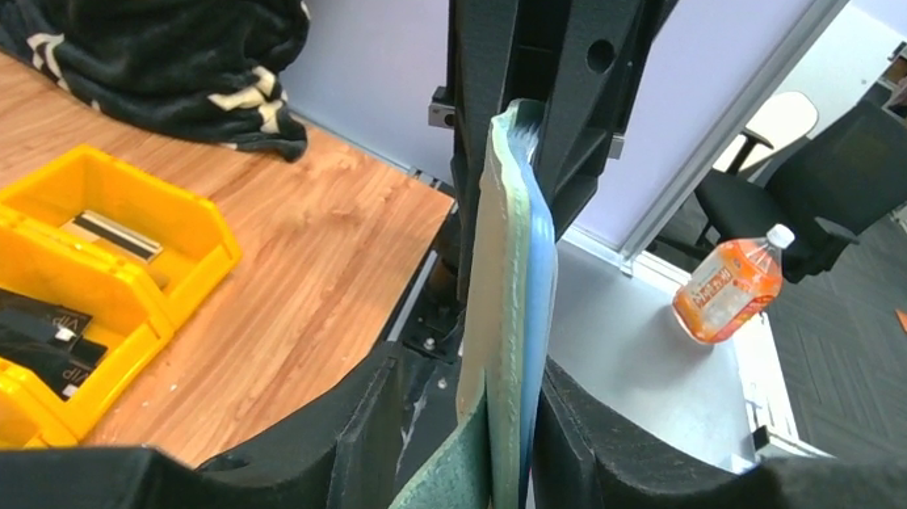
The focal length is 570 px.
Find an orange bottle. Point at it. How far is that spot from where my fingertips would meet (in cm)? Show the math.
Where the fingertips would meet: at (465, 350), depth ≈ 14.9 cm
Orange bottle: at (734, 286), depth ≈ 79.9 cm
Forward = object depth - fingertip depth = 79.9 - 14.9 = 65.0 cm
Right of the fingertips ≈ 37.8 cm
Down from the fingertips ≈ -0.9 cm
Straight-line distance = √(forward² + right² + down²) = √(65.0² + 37.8² + (-0.9)²) = 75.2 cm
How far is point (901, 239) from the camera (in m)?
4.338
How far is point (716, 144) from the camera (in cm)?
80.6
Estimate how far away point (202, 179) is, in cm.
69.3
